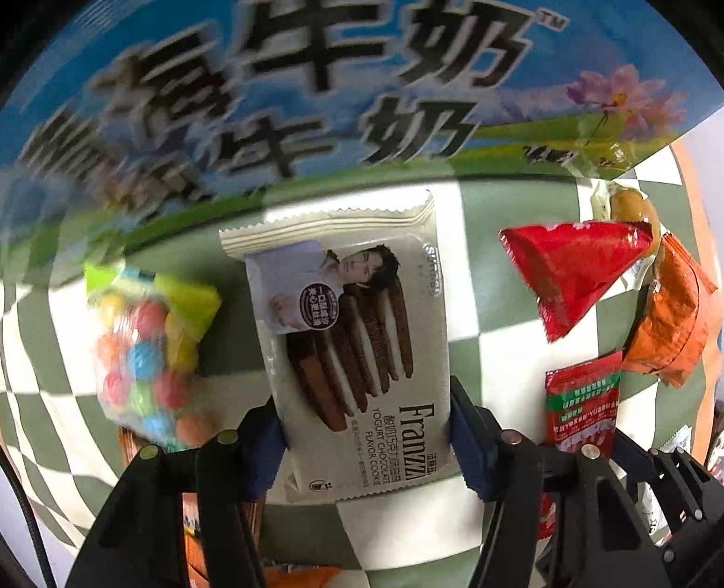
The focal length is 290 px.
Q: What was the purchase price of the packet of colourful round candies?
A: The photo cannot show its price.
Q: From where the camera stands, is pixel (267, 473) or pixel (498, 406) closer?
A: pixel (267, 473)
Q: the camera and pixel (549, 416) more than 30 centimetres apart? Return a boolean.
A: false
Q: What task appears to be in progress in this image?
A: A gripper appears to be picking up or placing a packaged snack on a checkered surface.
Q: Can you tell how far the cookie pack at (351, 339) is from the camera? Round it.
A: 8 centimetres
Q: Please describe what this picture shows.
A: A wrist or hand-held camera view shows black gripper fingers around a Franzzi cookie packet on a green and white checkered cloth, with other wrapped snacks nearby and a large blue box bearing Chinese characters behind it.
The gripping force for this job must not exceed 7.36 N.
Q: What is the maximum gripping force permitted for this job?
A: 7.36 N
